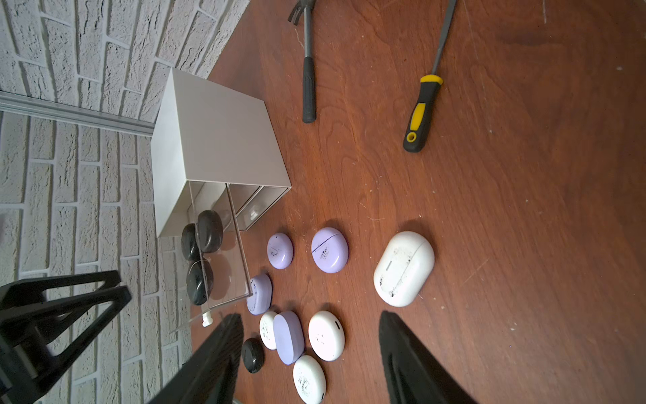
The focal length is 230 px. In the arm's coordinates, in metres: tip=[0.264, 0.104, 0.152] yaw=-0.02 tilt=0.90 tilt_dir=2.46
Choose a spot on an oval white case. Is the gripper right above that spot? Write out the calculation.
Oval white case: pixel (403, 268)
Spot straight below the gripper: (423, 270)
Offset right in the picture ≈ -0.014 m
Offset up in the picture ≈ 0.000 m
Picture right, in the arm's axes = (cos(yaw), sin(yaw)) = (cos(-0.02), sin(-0.02)) = (1.000, -0.020)
Picture up, in the arm's axes = (-sin(yaw), cos(yaw)) = (0.020, 1.000)
Move = offset right × picture right + offset up × picture up = -0.014 × (1.000, -0.020) + 0.000 × (0.020, 1.000) = (-0.014, 0.000) m
Goal = tip + move = (0.264, 0.104) + (-0.014, 0.000) = (0.250, 0.104) m
Distance to move = √((-0.014)² + 0.000²) = 0.014 m
Lined up (within 0.02 m)? 0.014 < 0.02, so yes
